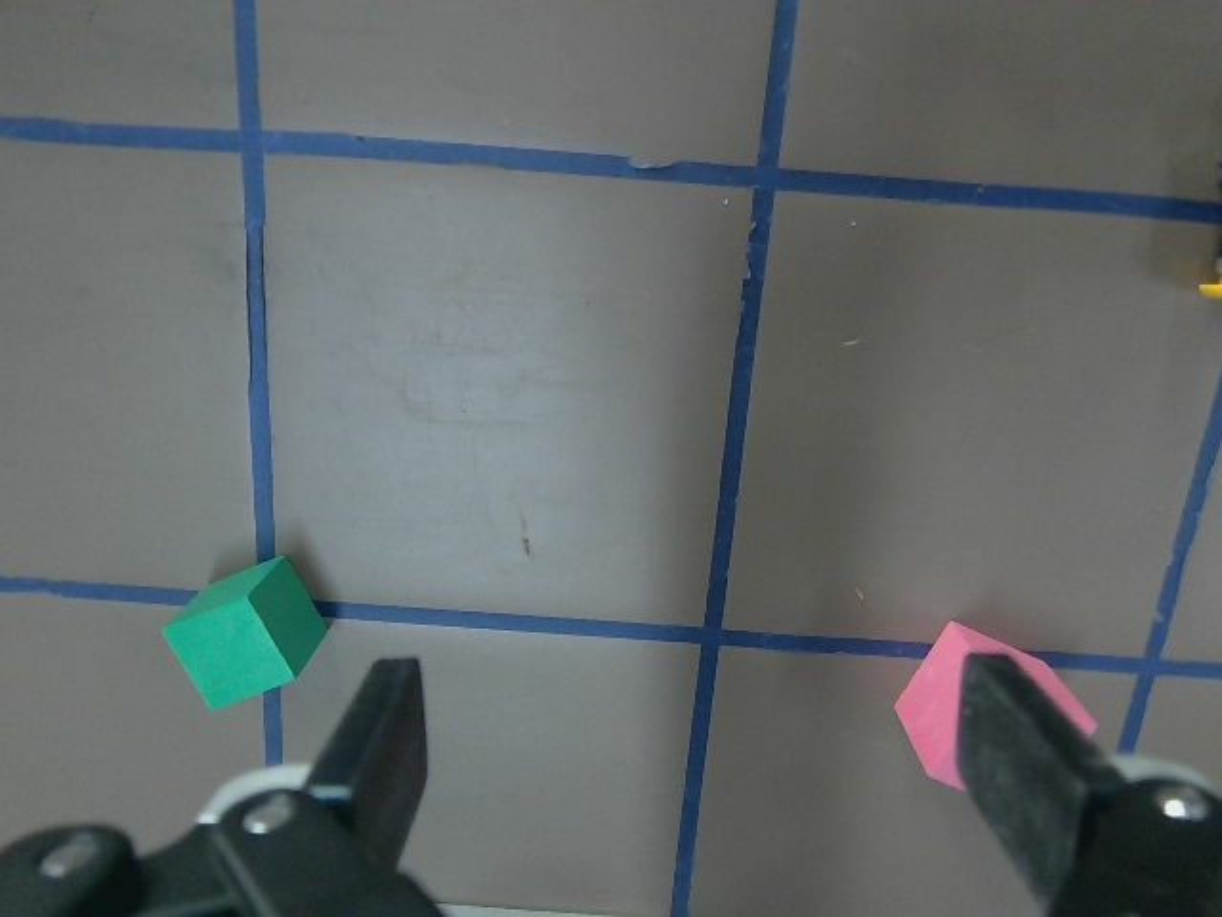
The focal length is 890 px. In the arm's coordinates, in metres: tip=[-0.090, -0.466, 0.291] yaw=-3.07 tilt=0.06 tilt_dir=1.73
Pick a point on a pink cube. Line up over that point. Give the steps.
Pink cube: at (927, 707)
Spot straight below the gripper: (659, 375)
Error right in the image ≈ 0.135 m
Error up in the image ≈ -0.169 m
Image right, in the arm's axes = (cos(yaw), sin(yaw)) = (cos(-3.07), sin(-3.07)) = (-0.997, -0.072)
Image up, in the arm's axes = (-sin(yaw), cos(yaw)) = (0.072, -0.997)
Move = error right × image right + error up × image up = 0.135 × (-0.997, -0.072) + (-0.169) × (0.072, -0.997) = (-0.147, 0.159) m
Goal = tip + move = (-0.090, -0.466) + (-0.147, 0.159) = (-0.237, -0.307) m
Length of the move = √((-0.147)² + 0.159²) = 0.217 m
Already lined up (within 0.02 m)? 0.217 ≥ 0.02, so no
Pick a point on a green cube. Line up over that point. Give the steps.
Green cube: at (243, 639)
Spot straight below the gripper: (659, 375)
Error right in the image ≈ -0.202 m
Error up in the image ≈ -0.117 m
Image right, in the arm's axes = (cos(yaw), sin(yaw)) = (cos(-3.07), sin(-3.07)) = (-0.997, -0.072)
Image up, in the arm's axes = (-sin(yaw), cos(yaw)) = (0.072, -0.997)
Move = error right × image right + error up × image up = -0.202 × (-0.997, -0.072) + (-0.117) × (0.072, -0.997) = (0.193, 0.131) m
Goal = tip + move = (-0.090, -0.466) + (0.193, 0.131) = (0.103, -0.335) m
Length of the move = √(0.193² + 0.131²) = 0.233 m
Already lined up (within 0.02 m)? 0.233 ≥ 0.02, so no
